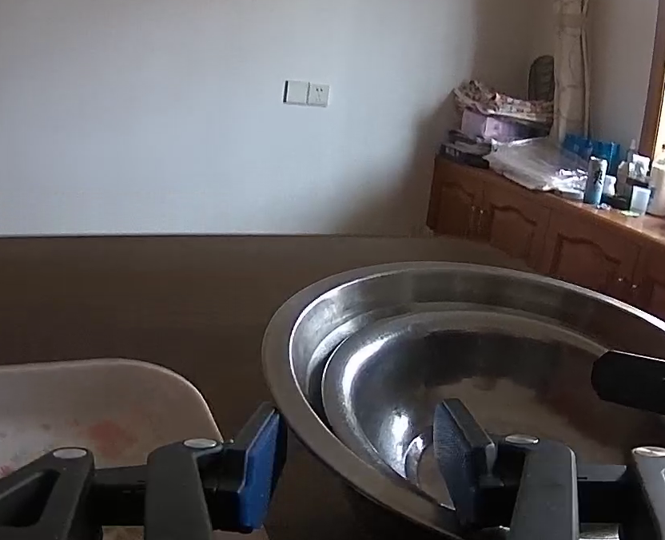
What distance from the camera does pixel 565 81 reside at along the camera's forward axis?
2.044 meters

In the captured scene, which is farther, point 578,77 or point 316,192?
point 316,192

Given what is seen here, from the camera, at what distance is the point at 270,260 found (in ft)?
1.579

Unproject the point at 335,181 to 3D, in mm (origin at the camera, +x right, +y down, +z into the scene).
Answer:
(10, -350, 2350)

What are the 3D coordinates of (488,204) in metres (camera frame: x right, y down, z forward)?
(0.563, -0.237, 2.093)

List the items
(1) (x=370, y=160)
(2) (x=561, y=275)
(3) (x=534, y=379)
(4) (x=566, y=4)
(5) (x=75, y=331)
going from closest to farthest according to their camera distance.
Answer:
(3) (x=534, y=379), (5) (x=75, y=331), (2) (x=561, y=275), (4) (x=566, y=4), (1) (x=370, y=160)

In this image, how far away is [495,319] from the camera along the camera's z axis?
0.224m

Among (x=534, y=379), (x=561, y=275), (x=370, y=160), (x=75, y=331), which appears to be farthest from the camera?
(x=370, y=160)

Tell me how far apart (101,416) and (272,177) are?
207.2 centimetres

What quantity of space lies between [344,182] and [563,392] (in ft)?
7.166

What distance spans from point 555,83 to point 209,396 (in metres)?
2.163

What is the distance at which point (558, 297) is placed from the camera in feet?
0.750

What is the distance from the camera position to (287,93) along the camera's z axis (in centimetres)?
216.8

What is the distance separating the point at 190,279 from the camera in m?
0.423

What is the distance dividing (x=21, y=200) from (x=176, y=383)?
207.8 centimetres

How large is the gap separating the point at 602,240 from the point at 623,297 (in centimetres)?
18.1

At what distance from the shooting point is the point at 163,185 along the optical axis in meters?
2.143

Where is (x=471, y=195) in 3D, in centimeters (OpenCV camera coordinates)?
(52.2, -28.2, 218.4)

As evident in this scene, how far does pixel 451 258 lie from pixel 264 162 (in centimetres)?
177.4

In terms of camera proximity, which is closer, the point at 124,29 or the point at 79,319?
the point at 79,319

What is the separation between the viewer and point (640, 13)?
1783 millimetres

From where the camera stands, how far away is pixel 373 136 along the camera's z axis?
2.330m
